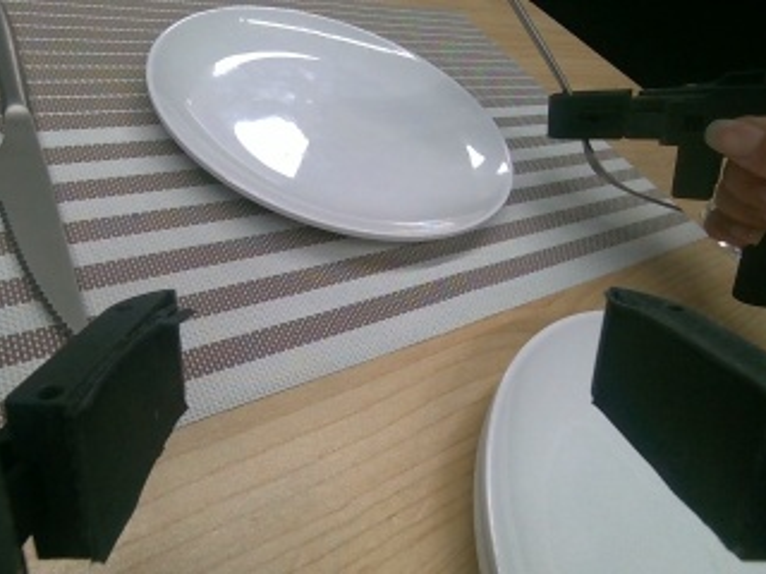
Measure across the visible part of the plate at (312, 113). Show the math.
Physical size ≈ 19.4 cm
Edges: (149, 52), (507, 195)
Size in pixels = √((507 - 149)² + (195 - 52)²) = 386 px
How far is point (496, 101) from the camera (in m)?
0.383
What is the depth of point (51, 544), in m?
0.066
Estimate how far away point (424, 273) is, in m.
0.240
